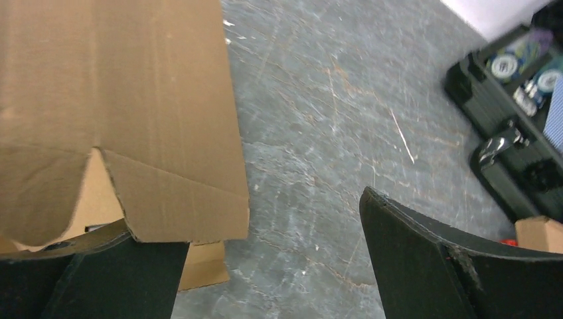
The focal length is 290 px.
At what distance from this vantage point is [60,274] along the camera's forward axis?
0.189 feet

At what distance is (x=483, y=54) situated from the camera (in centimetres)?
35.0

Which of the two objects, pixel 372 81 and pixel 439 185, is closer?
pixel 439 185

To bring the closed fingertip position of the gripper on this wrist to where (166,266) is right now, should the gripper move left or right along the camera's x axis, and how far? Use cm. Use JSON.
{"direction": "left", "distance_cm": 4.2}

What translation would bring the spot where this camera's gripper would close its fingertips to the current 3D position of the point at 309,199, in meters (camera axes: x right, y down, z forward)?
(0.028, 0.019, 0.111)

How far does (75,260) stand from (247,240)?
0.17m

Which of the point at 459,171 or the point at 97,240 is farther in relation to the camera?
the point at 459,171

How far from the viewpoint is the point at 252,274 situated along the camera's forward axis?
0.722ft

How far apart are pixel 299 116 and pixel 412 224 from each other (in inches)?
8.26

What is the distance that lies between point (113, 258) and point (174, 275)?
0.05 m

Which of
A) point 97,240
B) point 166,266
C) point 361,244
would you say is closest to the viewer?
point 97,240

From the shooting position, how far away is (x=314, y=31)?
0.35 m

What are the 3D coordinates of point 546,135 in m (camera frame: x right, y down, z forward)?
(0.303, -0.028, 0.324)

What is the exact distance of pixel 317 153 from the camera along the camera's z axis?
0.925ft

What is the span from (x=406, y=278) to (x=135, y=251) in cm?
8.7

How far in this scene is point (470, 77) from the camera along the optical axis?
344 millimetres

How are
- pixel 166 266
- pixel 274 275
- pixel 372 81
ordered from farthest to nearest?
pixel 372 81 → pixel 274 275 → pixel 166 266

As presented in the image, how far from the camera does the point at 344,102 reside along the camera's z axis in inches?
12.55

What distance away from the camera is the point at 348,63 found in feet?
1.13

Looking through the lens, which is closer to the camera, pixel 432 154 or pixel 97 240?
pixel 97 240

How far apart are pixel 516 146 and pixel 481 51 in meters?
0.12

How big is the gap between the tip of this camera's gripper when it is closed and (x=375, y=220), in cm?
5.1

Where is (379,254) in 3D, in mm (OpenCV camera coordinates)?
(42, 39, 120)

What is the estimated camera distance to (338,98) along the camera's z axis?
0.32 meters

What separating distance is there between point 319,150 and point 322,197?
4.8cm

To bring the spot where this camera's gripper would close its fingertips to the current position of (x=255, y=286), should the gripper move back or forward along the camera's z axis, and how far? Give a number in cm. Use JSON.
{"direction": "forward", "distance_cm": 6.9}

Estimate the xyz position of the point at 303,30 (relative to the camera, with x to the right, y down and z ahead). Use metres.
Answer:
(0.027, -0.154, 0.339)
